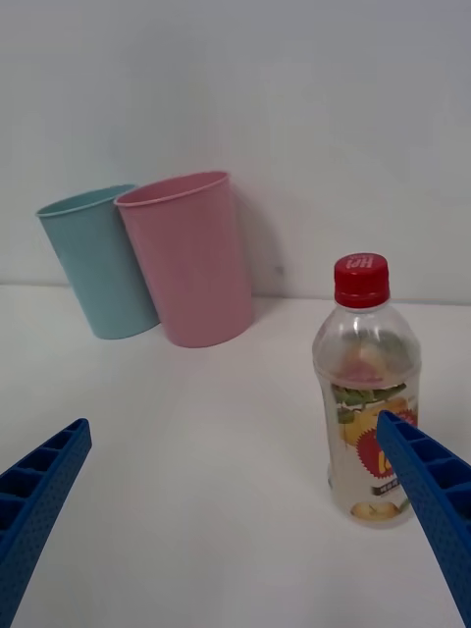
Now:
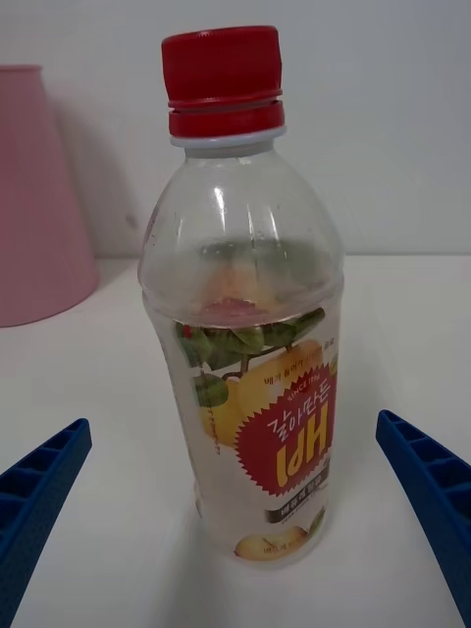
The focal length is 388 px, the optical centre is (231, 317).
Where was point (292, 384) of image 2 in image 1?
hidden
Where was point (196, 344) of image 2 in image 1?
[340, 394]
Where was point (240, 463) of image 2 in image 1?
[358, 456]
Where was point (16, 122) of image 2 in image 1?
[215, 216]
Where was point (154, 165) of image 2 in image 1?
[302, 230]
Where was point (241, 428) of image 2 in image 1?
[360, 437]
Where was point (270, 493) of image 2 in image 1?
[374, 475]
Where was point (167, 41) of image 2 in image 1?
[337, 270]
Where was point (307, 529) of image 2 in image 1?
[398, 506]
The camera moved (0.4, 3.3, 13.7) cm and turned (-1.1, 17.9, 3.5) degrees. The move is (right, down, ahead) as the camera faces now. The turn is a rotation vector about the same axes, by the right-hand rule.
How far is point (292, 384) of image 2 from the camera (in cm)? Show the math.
In image 1: hidden, so can't triangulate
Depth ~ 12.3 cm
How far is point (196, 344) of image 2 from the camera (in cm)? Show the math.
In image 1: (340, 394)
Lens distortion: small
With the camera's turn undone = (340, 394) rotated by (1.1, -17.9, -3.5) degrees = (220, 381)
Disparity in y = 381 - 344 = 37 px
Pixels from centre = 381 - 317 = 64 px
Depth = (focal length * move down - pixels from centre * move ahead) / disparity = (388 * 3.3 - 64 * 13.7) / 37 = (1280.4 - 876.8) / 37 = 403.6 / 37 = 10.9 cm
